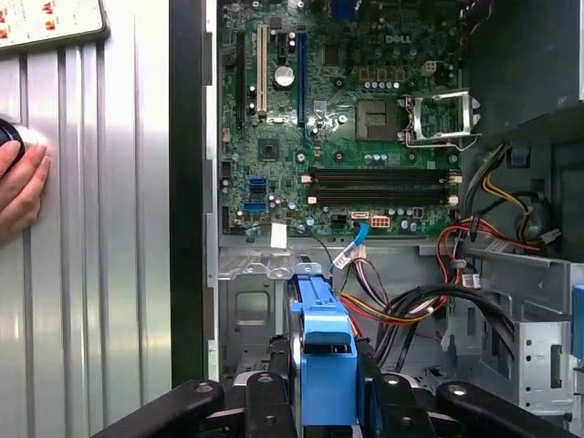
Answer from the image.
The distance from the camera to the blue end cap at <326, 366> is 13 cm.
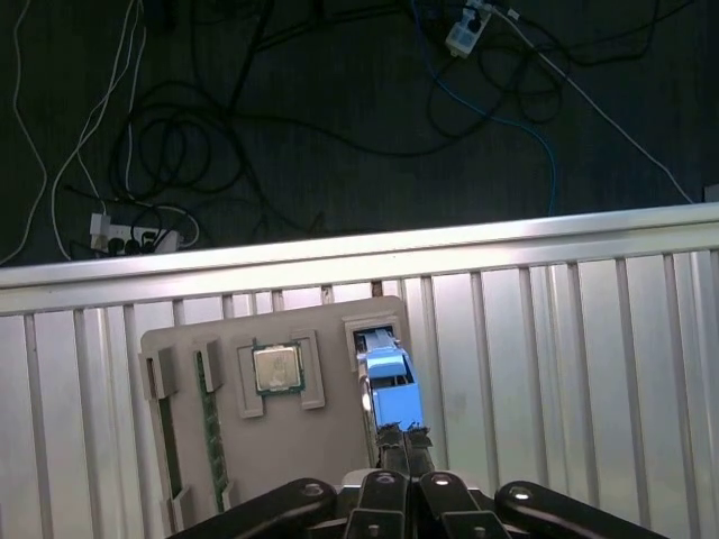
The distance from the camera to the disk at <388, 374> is 19 cm.
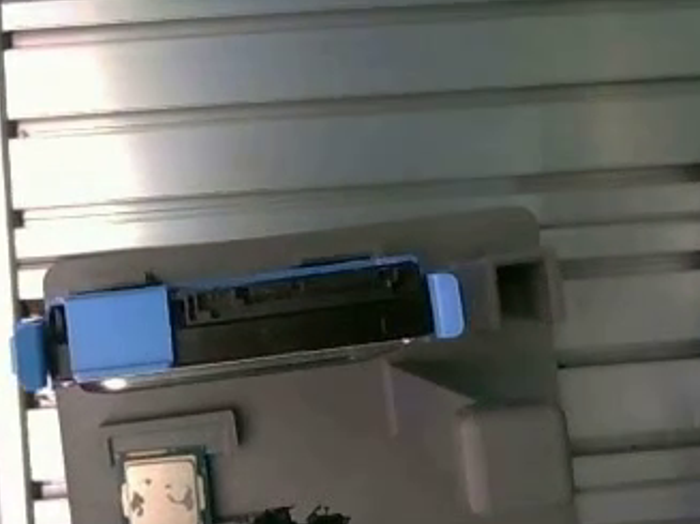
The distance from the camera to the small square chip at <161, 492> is 34 cm.
